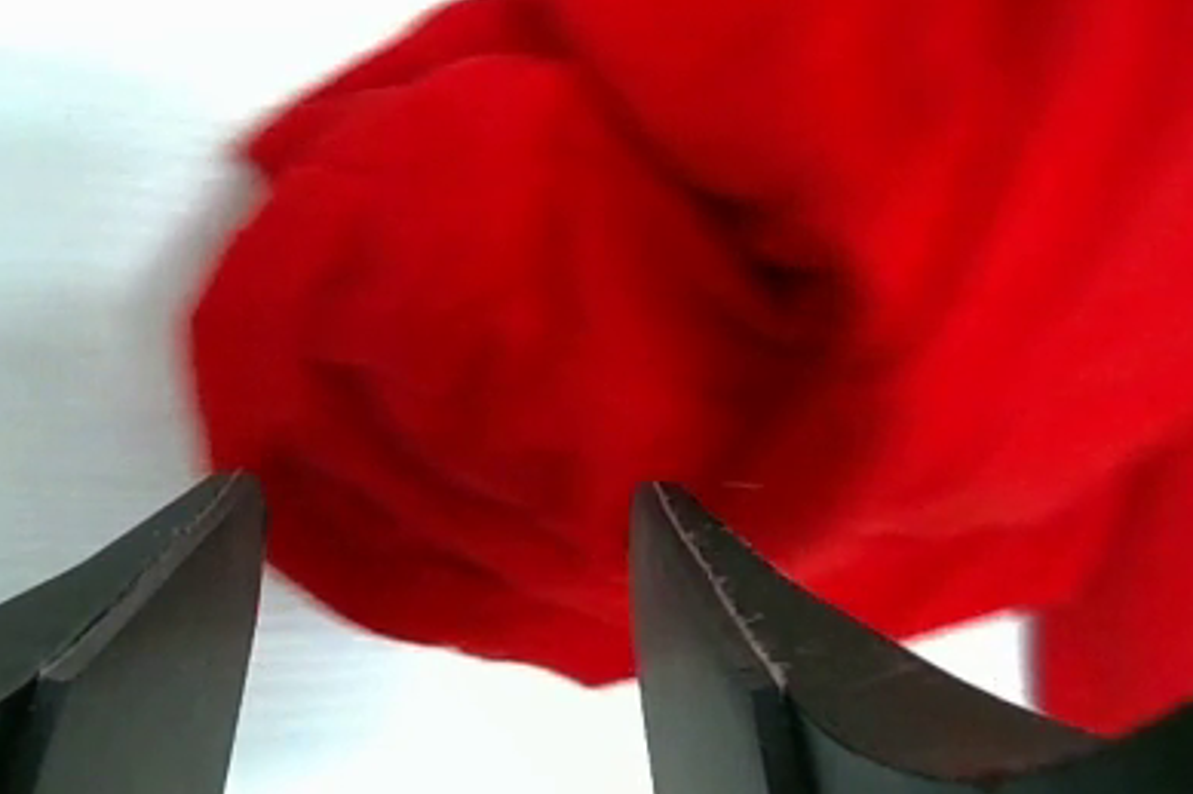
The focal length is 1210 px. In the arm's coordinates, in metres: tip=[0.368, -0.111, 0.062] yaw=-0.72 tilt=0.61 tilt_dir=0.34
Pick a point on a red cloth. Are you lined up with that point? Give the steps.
Red cloth: at (958, 176)
Spot straight below the gripper: (395, 437)
Gap right in the picture ≈ 0.063 m
Gap up in the picture ≈ 0.038 m
Picture right, in the arm's axes = (cos(yaw), sin(yaw)) = (cos(-0.72), sin(-0.72)) = (0.752, -0.659)
Picture up, in the arm's axes = (-sin(yaw), cos(yaw)) = (0.659, 0.752)
Move = gap right · picture right + gap up · picture up = 0.063 · (0.752, -0.659) + 0.038 · (0.659, 0.752) = (0.072, -0.013) m
Goal = tip + move = (0.368, -0.111) + (0.072, -0.013) = (0.440, -0.124) m
Length of the move = √(0.072² + (-0.013)²) = 0.073 m
Lined up (within 0.02 m)? 0.073 ≥ 0.02, so no
